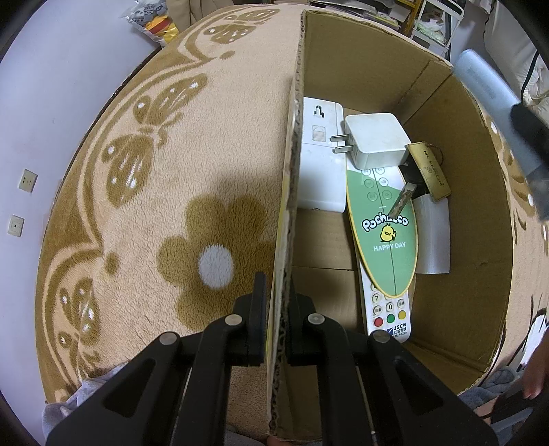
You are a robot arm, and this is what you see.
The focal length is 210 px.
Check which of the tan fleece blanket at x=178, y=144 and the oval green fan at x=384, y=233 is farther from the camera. tan fleece blanket
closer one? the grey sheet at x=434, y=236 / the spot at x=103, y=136 grey sheet at x=434, y=236
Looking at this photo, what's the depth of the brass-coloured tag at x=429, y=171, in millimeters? 133
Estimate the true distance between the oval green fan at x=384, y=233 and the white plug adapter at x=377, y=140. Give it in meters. 0.074
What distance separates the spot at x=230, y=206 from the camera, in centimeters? 18.0
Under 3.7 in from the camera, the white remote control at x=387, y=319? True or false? False
